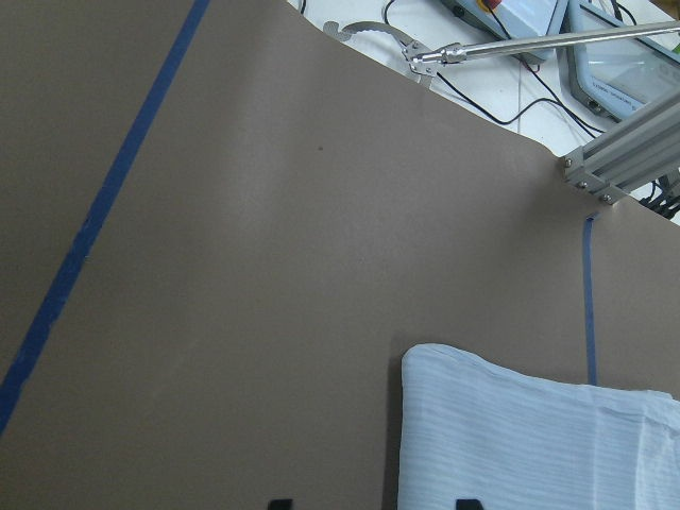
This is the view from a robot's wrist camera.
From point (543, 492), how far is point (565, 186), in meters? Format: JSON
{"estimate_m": 0.288}
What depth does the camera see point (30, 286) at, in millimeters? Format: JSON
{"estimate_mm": 261}
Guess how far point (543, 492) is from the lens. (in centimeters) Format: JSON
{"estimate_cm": 35.1}
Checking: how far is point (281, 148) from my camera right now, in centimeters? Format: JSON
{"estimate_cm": 36.3}
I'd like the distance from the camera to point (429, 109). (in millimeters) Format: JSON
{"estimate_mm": 448}
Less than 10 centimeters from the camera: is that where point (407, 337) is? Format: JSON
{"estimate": false}
